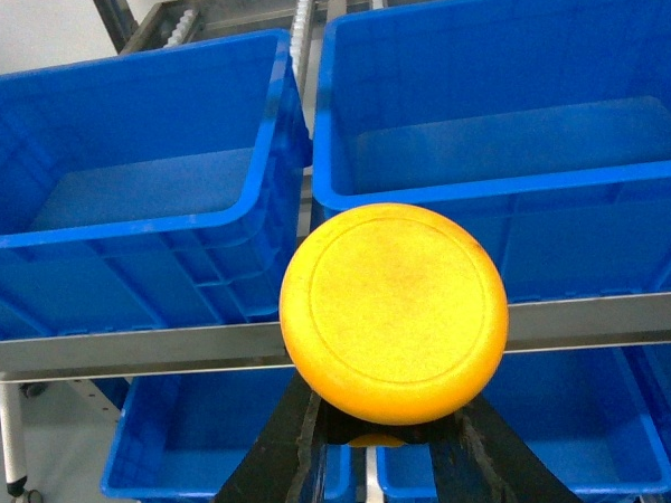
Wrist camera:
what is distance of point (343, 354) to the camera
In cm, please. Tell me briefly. Looks like 6.6 cm.
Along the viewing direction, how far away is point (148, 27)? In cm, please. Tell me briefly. 100.1 cm, roughly.
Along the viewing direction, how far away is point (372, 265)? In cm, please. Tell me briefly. Somewhere near 7.4 cm.
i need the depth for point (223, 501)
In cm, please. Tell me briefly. Depth: 5.9 cm.
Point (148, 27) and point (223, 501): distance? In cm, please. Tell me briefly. Around 115.1 cm, point to point.
